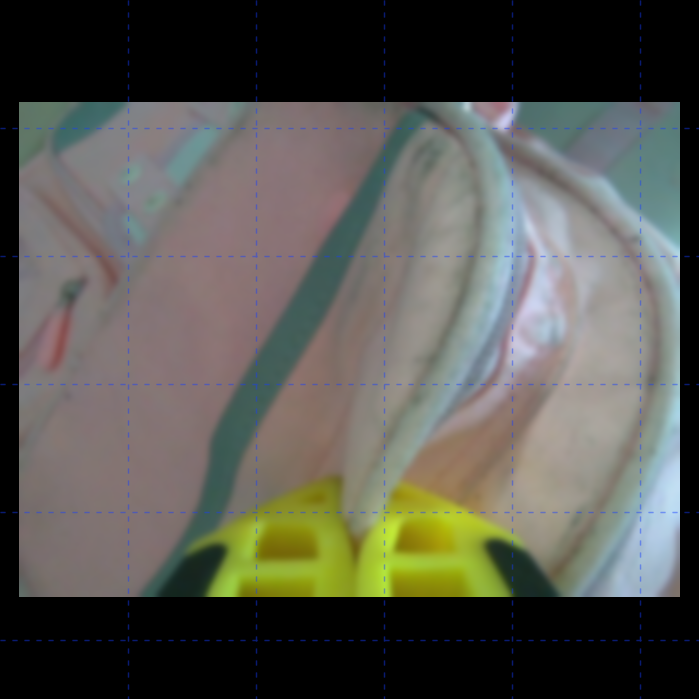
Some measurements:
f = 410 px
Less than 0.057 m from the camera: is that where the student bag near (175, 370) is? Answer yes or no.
no
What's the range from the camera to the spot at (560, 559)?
0.086 m
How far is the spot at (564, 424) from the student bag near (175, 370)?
0.118 m
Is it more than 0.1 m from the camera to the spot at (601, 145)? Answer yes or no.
yes
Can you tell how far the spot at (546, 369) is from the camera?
0.098 m
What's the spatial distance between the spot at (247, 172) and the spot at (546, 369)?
0.102 m
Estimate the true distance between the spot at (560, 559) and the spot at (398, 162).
0.098 m
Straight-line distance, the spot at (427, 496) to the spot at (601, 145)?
0.267 m
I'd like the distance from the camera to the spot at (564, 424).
0.097 m
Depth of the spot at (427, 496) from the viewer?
0.080 m
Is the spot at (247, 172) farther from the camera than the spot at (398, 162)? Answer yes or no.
yes
